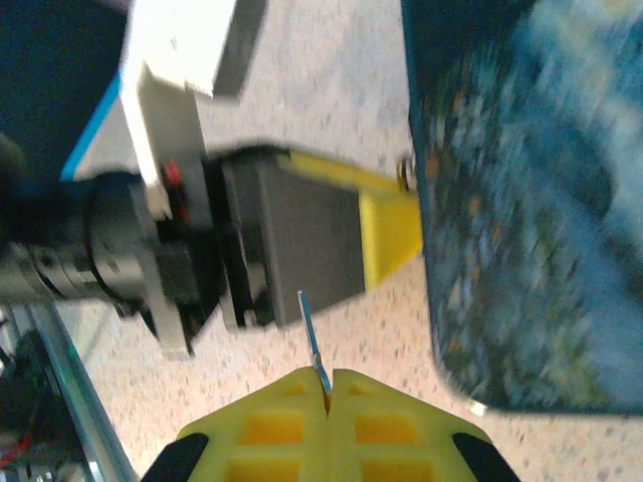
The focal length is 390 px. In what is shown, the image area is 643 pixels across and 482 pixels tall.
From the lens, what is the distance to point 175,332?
0.129m

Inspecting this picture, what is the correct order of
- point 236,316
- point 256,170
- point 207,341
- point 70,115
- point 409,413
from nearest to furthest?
1. point 409,413
2. point 256,170
3. point 236,316
4. point 207,341
5. point 70,115

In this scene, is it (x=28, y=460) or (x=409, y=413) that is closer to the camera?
(x=409, y=413)

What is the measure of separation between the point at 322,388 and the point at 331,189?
0.066 meters

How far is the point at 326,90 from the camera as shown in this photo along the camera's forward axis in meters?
0.299

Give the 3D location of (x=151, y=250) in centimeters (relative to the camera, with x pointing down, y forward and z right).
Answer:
(0.2, 12.2, -5.3)

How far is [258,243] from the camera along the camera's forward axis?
0.455ft

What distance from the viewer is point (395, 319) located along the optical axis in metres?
0.211

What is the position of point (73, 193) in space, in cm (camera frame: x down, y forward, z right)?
(-2.1, 15.7, -10.0)

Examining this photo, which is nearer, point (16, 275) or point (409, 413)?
point (409, 413)

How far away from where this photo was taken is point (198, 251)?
0.126 metres

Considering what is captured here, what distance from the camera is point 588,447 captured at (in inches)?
5.93

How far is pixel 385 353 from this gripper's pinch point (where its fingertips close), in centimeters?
12.2

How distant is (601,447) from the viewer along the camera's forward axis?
0.149m

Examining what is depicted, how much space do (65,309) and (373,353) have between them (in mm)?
381

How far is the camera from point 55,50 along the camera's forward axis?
542mm

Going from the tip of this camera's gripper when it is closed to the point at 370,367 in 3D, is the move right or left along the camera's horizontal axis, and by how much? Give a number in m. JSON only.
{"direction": "right", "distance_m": 0.024}

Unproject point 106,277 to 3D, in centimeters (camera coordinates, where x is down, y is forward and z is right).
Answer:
(1.3, 15.3, -8.4)

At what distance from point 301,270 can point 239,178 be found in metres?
0.037

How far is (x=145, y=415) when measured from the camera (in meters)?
0.302

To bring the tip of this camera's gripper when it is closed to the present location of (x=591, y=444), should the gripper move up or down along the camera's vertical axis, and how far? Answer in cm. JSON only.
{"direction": "down", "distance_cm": 4.2}

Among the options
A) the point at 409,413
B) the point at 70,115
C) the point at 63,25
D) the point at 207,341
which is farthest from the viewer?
the point at 70,115

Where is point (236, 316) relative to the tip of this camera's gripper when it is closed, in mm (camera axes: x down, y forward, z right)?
(-8, 54, -34)

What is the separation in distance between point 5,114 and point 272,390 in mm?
655

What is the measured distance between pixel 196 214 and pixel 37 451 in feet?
1.209

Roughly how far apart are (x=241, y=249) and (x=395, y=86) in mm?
180

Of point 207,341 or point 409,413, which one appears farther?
point 207,341
